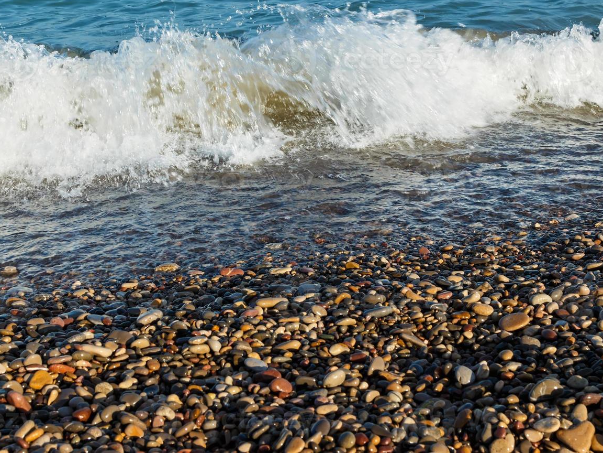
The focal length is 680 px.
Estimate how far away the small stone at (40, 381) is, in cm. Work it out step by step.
Edge pixels: (29, 380), (53, 380)
Actual size ~ 10.8 cm
Size in the image = 53 - 29 = 24 px
Distance from the camera = focal length * actual size / size in the image = 680 * 10.8 / 24 = 306.0 cm
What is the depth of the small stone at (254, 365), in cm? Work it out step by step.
Edge pixels: (243, 362), (267, 366)
Actual size ~ 11.5 cm
Size in the image = sqrt((267 - 243)**2 + (366 - 362)**2) = 24 px
Distance from the camera = focal length * actual size / size in the image = 680 * 11.5 / 24 = 325.8 cm
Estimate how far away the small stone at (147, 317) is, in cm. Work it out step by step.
Edge pixels: (136, 323), (162, 311)
Actual size ~ 15.2 cm
Size in the image = sqrt((162 - 136)**2 + (323 - 311)**2) = 29 px
Distance from the camera = focal length * actual size / size in the image = 680 * 15.2 / 29 = 356.4 cm
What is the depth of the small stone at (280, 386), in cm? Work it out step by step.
Edge pixels: (268, 386), (292, 386)
Actual size ~ 10.6 cm
Size in the image = 292 - 268 = 24 px
Distance from the camera = focal length * actual size / size in the image = 680 * 10.6 / 24 = 300.3 cm
